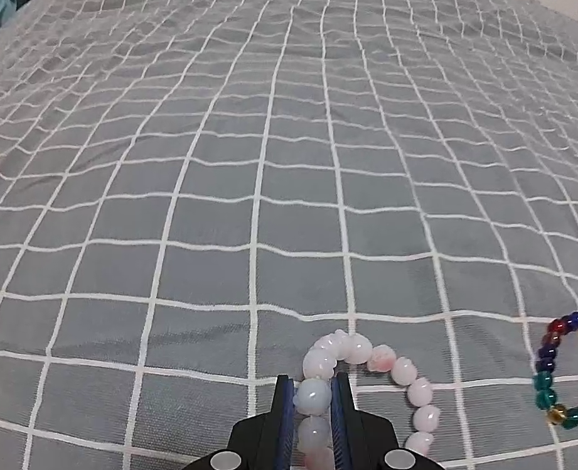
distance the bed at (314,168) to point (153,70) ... 10.4 in
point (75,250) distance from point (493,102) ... 17.2 in
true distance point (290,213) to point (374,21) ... 19.2 in
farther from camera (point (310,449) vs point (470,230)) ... Point (470,230)
